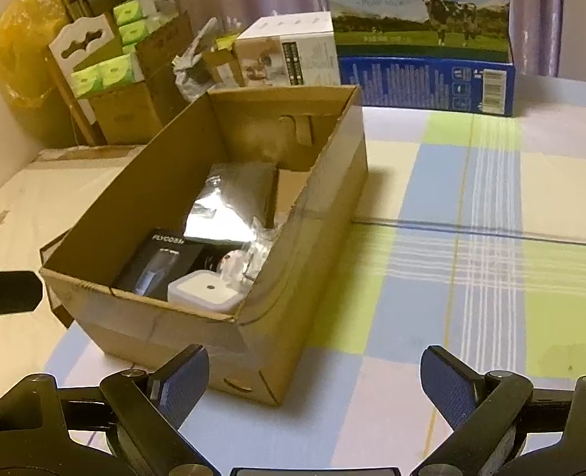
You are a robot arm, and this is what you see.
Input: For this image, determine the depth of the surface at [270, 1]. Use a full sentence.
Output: Relative to the camera, the surface at [270, 1] sits at a depth of 161.4 centimetres.
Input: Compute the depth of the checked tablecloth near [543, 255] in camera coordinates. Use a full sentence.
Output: The checked tablecloth near [543, 255] appears at a camera distance of 39.6 centimetres.
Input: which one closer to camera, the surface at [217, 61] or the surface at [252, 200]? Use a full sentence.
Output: Between the surface at [217, 61] and the surface at [252, 200], the lens is nearest to the surface at [252, 200].
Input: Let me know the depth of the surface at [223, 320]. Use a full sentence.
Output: Relative to the camera, the surface at [223, 320] sits at a depth of 25.3 centimetres.
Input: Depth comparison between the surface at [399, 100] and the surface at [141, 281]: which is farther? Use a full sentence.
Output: Between the surface at [141, 281] and the surface at [399, 100], the one that lies farther from the camera is the surface at [399, 100].
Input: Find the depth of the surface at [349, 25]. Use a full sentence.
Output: The image puts the surface at [349, 25] at a depth of 59.0 centimetres.
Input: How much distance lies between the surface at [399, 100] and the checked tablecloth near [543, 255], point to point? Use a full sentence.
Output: The direct distance between the surface at [399, 100] and the checked tablecloth near [543, 255] works out to 36.1 centimetres.
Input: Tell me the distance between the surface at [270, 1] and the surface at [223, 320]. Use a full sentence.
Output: The surface at [223, 320] lies at a distance from the surface at [270, 1] of about 172.3 centimetres.
